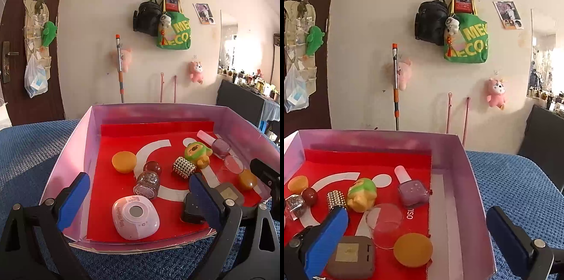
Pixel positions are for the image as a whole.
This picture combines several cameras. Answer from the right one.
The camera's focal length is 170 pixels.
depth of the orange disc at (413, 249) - 0.133 metres.
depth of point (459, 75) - 1.234 metres.
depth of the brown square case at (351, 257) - 0.115 metres.
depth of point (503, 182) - 0.272 metres.
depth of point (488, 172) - 0.304 metres.
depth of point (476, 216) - 0.131 metres.
